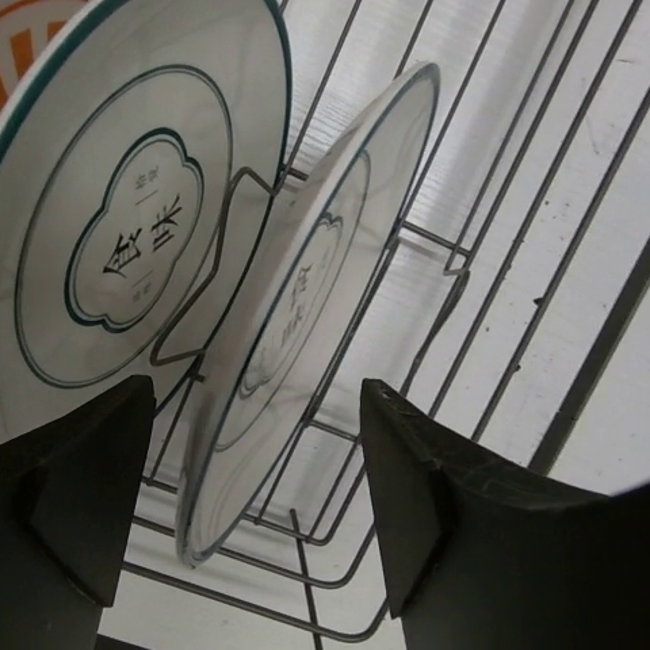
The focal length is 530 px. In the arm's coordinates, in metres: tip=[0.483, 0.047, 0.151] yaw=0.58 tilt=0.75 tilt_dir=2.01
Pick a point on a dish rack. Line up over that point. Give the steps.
Dish rack: pixel (558, 91)
Where the gripper would land: (232, 324)
Error right in the image: about 0.173 m
Error up in the image: about 0.121 m
Image right, in the arm's axes = (cos(yaw), sin(yaw)) = (cos(0.58), sin(0.58)) = (0.836, 0.548)
Image up, in the arm's axes = (-sin(yaw), cos(yaw)) = (-0.548, 0.836)
Move = error right * image right + error up * image up = 0.173 * (0.836, 0.548) + 0.121 * (-0.548, 0.836) = (0.078, 0.196) m
Target = tip + move = (0.483, 0.047) + (0.078, 0.196) = (0.561, 0.243) m
Distance to move = sqrt(0.078^2 + 0.196^2) = 0.211 m
Lined up before moving (within 0.02 m)? 0.211 >= 0.02, so no
